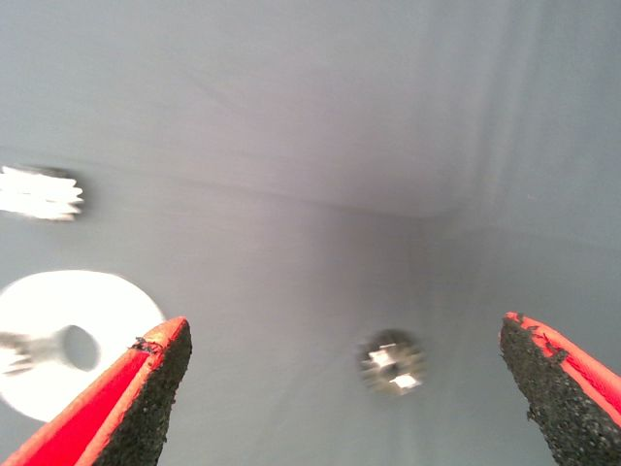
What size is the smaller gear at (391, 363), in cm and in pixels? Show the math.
Actual span ≈ 6.1 cm
Endpoints: (391, 329), (391, 393)
Span in pixels = 393 - 329 = 64 px
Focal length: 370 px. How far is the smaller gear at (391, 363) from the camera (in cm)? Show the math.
Distance = focal length * actual span / span in pixels = 370 * 6.1 / 64 = 35.3 cm
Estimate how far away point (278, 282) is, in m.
0.317
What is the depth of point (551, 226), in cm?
34.3
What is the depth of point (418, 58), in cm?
30.0
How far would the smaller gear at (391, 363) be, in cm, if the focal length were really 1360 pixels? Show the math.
Distance = focal length * actual span / span in pixels = 1360 * 6.1 / 64 = 129.6 cm
